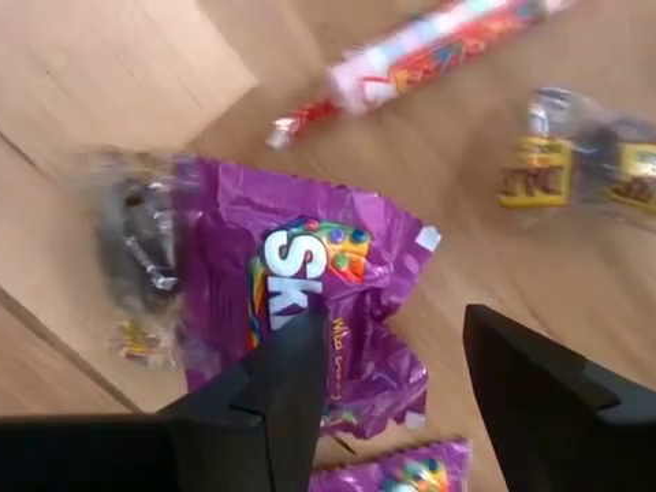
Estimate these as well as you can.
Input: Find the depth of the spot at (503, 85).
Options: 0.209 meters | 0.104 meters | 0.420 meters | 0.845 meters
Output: 0.104 meters
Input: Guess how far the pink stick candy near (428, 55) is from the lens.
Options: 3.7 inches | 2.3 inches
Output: 3.7 inches
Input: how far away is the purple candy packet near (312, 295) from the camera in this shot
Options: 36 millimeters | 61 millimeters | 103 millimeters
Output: 103 millimeters
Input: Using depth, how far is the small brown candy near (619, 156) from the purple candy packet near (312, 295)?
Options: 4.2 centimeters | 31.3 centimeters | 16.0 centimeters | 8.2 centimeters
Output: 8.2 centimeters
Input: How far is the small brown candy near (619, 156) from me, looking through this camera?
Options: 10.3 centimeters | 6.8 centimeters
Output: 10.3 centimeters
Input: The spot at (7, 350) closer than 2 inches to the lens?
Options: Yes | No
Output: No
